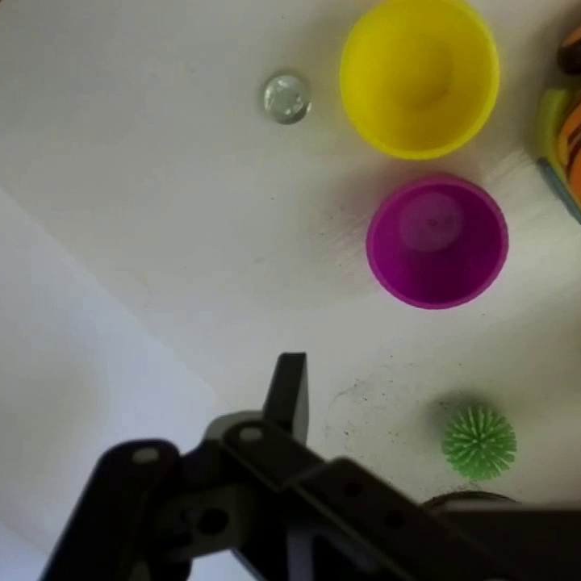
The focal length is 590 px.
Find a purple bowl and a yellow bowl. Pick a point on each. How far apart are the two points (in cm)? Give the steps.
Purple bowl: pixel (437, 243), depth ~ 29.1 cm
Yellow bowl: pixel (420, 78), depth ~ 25.3 cm
Offset across the image ~ 6.8 cm
Depth offset = 29.1 - 25.3 = 3.8 cm
Straight-line distance = sqrt(offset across the image**2 + depth offset**2) = sqrt(6.8**2 + 3.8**2) = 7.8 cm
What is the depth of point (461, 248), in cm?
28.5
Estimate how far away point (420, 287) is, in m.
0.279
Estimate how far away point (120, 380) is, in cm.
28.0
